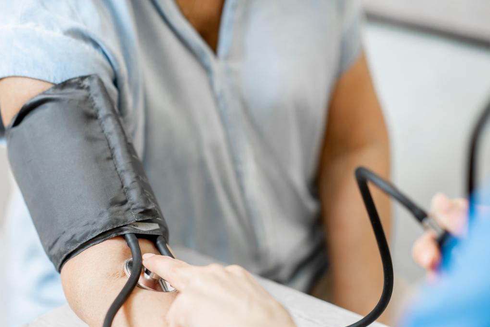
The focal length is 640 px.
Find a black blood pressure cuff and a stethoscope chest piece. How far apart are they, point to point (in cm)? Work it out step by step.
Black blood pressure cuff: pixel (79, 170), depth ≈ 53.7 cm
Stethoscope chest piece: pixel (149, 279), depth ≈ 52.7 cm
Offset in the image plane ≈ 10.8 cm
Depth offset = 53.7 - 52.7 = 1.0 cm
Total distance = √(offset in the image plane² + depth offset²) = √(10.8² + 1.0²) = 10.8 cm
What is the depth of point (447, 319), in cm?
34.3
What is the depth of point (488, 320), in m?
0.335
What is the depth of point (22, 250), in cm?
73.9
